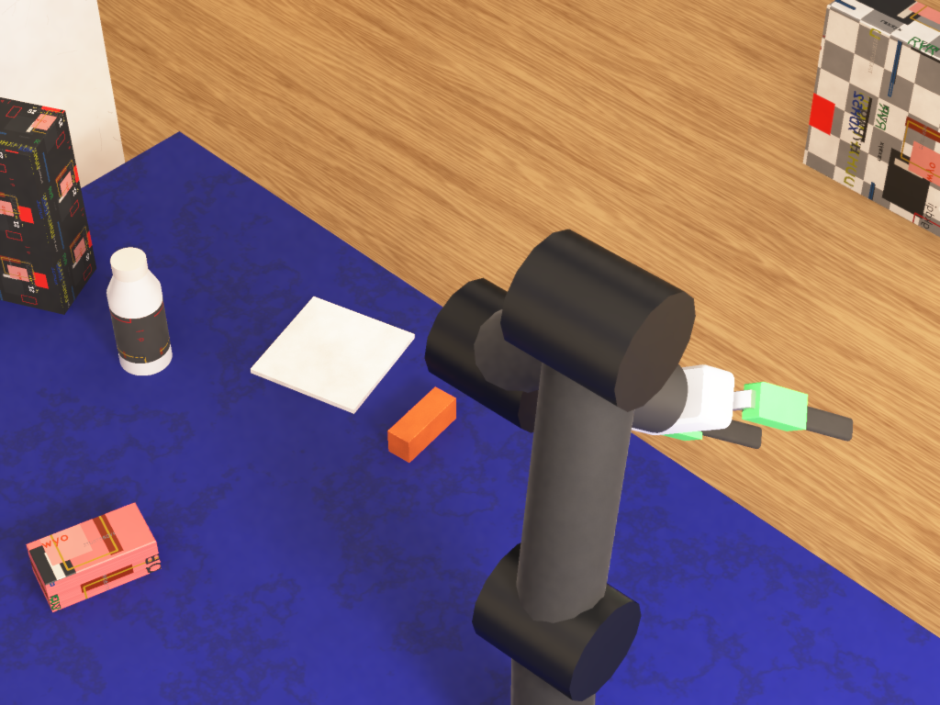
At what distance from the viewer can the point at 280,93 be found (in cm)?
313.1

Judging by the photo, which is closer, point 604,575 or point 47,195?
point 604,575

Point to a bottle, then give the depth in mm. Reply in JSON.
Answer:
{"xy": [138, 314], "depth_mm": 1591}

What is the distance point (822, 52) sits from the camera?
282.8cm

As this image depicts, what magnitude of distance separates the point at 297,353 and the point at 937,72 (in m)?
1.386

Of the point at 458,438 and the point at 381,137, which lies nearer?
the point at 458,438

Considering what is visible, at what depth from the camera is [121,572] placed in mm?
1466

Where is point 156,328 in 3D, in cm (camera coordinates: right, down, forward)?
(-27.1, -2.1, 161.2)

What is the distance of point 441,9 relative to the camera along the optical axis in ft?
10.834

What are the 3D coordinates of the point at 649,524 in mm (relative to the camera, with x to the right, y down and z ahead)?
(146, 140, 1517)

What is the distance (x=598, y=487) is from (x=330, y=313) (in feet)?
2.083

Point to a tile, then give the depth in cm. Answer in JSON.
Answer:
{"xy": [332, 354], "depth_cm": 165.2}

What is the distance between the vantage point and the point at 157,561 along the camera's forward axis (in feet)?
4.851

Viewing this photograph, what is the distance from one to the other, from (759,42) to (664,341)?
2289 millimetres

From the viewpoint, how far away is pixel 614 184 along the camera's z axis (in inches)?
116.31

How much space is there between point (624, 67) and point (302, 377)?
5.502ft

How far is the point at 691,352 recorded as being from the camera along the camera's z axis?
2684mm

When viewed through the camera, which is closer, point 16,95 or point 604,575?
point 604,575

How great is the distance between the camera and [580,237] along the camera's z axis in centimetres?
105.4
